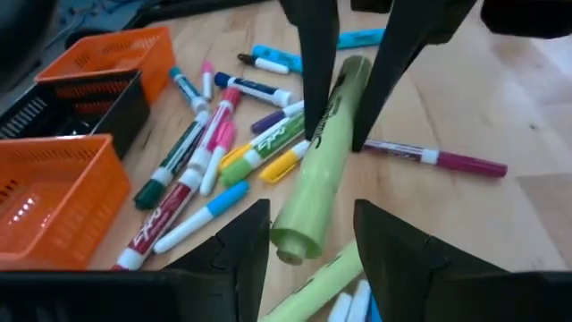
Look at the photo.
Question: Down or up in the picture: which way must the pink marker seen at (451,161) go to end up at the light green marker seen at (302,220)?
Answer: down

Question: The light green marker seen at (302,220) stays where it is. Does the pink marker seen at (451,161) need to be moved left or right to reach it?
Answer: left

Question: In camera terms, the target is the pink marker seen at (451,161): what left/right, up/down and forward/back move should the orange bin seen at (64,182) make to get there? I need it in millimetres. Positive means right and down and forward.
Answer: [360, -21, -77]

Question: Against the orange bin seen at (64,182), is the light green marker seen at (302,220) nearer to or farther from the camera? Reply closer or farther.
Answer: closer

